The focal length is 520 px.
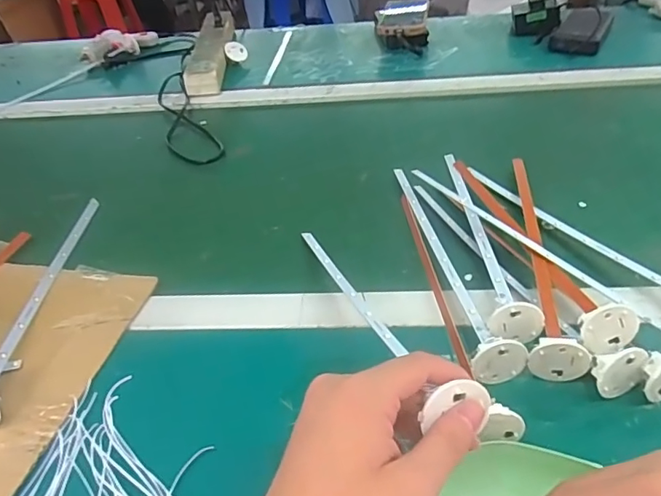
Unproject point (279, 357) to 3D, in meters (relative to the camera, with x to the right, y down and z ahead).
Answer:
(-0.040, 0.085, 0.404)

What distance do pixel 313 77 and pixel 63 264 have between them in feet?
1.605

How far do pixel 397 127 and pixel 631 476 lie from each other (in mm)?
531

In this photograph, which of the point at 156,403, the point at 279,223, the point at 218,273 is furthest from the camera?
the point at 279,223

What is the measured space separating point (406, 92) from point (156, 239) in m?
0.426

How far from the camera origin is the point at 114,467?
1.123 feet

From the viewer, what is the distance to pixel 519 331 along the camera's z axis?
1.249 feet

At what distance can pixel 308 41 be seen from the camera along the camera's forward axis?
3.172 feet

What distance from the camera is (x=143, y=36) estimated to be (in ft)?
3.288

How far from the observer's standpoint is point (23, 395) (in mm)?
391

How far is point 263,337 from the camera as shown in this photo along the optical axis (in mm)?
422

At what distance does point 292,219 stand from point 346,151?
147 mm

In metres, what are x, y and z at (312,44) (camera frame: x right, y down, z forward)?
(-0.033, -0.373, 0.956)

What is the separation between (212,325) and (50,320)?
14.0 centimetres

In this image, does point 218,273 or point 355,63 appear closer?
point 218,273

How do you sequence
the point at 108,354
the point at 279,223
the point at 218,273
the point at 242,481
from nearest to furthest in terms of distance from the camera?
1. the point at 242,481
2. the point at 108,354
3. the point at 218,273
4. the point at 279,223

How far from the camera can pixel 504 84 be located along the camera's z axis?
762 millimetres

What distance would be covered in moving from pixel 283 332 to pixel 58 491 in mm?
184

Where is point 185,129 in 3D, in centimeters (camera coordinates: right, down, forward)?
(-20.1, -16.5, 72.8)

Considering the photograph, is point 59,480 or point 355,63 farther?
point 355,63

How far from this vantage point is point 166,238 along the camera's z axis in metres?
0.550

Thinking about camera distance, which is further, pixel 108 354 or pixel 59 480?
pixel 108 354

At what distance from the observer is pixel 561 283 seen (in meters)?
0.407
